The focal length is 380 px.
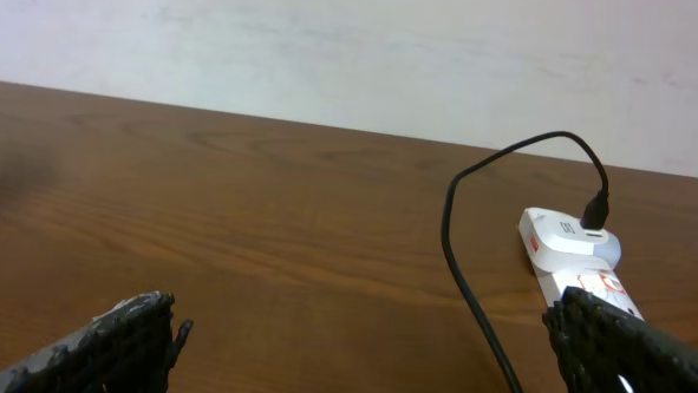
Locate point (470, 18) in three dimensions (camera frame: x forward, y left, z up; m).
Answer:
(0.501, -0.162, 0.238)

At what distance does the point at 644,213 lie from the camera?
0.464 meters

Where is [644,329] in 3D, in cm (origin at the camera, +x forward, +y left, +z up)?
(7.1, -5.6, -2.5)

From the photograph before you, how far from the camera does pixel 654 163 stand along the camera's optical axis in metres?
0.556

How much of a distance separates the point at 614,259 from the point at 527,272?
2.87 inches

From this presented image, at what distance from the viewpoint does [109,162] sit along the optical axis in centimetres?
47.6

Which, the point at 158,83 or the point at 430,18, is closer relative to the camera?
the point at 430,18

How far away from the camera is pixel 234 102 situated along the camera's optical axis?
62.2cm

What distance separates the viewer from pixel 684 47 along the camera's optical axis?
47.5cm

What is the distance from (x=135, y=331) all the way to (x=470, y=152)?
55.0 cm

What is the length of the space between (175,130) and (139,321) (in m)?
0.543

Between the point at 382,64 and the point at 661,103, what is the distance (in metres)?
0.389

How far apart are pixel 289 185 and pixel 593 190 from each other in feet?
1.310

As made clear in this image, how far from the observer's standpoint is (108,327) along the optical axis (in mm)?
75

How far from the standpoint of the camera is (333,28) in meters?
0.538

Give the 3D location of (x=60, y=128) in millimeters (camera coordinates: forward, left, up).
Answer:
(548, 413, 98)

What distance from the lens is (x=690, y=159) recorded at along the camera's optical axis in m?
0.545

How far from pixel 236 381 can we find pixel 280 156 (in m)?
0.322

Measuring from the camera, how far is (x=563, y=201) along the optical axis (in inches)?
18.71

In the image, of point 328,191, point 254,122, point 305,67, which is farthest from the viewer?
point 254,122

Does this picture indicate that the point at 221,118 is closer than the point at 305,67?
No

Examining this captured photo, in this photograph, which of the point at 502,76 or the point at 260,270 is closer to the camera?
the point at 260,270

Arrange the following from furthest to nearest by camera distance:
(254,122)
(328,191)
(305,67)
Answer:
1. (254,122)
2. (305,67)
3. (328,191)
